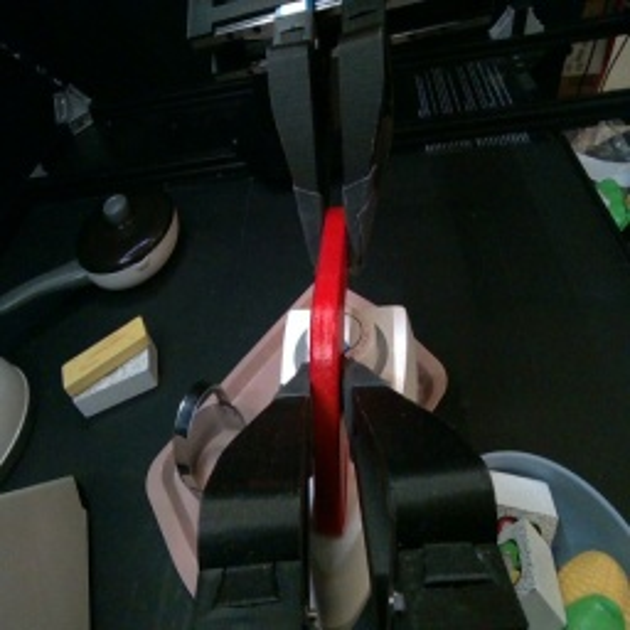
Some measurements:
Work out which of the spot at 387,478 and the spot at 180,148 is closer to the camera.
The spot at 387,478 is closer.
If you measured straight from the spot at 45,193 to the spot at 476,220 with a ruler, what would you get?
Around 0.511 m.
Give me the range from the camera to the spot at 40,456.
Its depth is about 0.301 m.
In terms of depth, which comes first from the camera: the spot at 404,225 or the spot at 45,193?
Closer: the spot at 404,225
